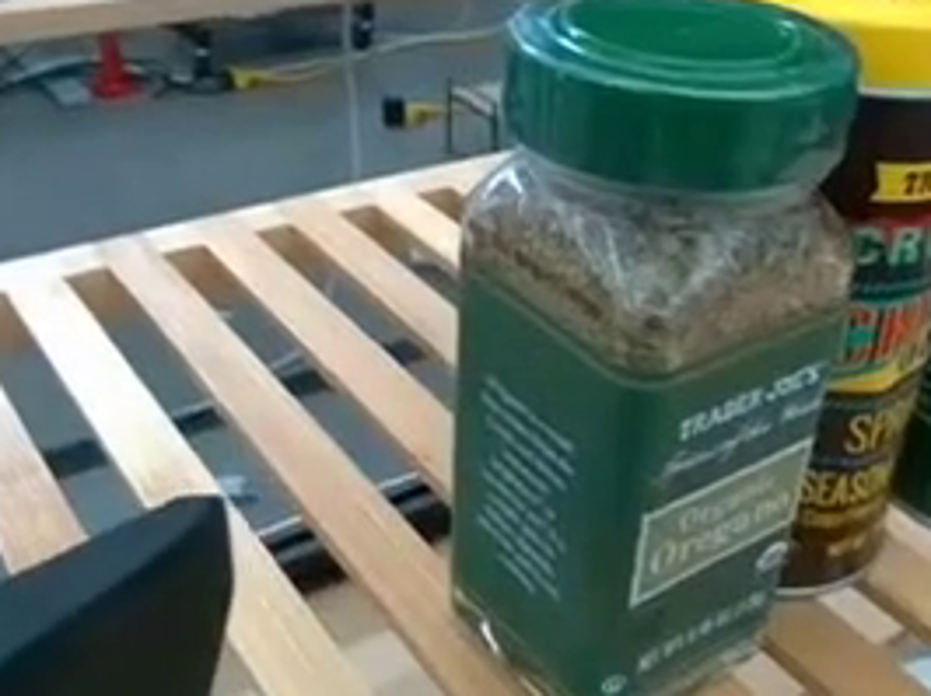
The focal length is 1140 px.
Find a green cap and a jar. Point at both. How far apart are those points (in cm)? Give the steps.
Green cap: at (684, 89), depth ≈ 12.7 cm
Jar: at (652, 232), depth ≈ 14.0 cm
Difference across the image ≈ 1.5 cm
Depth difference = 14.0 - 12.7 = 1.3 cm
Distance = √(difference across the image² + depth difference²) = √(1.5² + 1.3²) = 2.0 cm
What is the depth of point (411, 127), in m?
2.654
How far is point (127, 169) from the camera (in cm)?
240.1
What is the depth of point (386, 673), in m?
0.211
